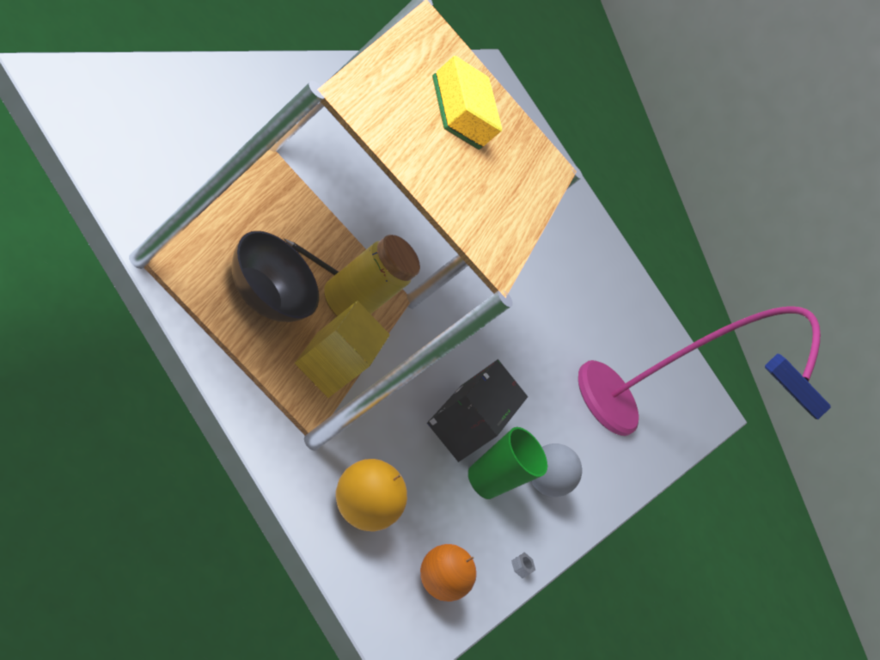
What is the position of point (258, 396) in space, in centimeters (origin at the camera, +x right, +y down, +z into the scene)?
(-19.8, 7.3, 145.9)

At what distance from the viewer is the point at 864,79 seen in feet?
15.844

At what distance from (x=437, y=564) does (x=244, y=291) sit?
367 millimetres

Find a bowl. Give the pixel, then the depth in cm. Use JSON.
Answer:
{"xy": [273, 278], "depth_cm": 157.3}

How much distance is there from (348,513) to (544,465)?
32.2cm

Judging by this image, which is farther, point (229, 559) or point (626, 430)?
point (229, 559)

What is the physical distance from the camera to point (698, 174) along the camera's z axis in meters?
5.252

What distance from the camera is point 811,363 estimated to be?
1648mm

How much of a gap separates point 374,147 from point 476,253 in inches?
5.77

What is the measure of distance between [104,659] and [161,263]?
3.206 feet

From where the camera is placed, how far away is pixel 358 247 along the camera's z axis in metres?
1.754

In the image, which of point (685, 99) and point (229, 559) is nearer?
point (229, 559)

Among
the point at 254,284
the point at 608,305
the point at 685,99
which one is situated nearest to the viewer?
the point at 254,284

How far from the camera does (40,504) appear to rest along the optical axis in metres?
2.254

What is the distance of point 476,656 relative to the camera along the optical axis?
2.860 metres

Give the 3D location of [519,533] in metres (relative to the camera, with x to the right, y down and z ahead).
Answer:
(0.099, 0.254, 1.677)

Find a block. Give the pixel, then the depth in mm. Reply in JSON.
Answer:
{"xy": [342, 349], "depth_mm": 1497}

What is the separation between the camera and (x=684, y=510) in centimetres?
389.3

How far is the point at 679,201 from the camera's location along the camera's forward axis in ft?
17.217
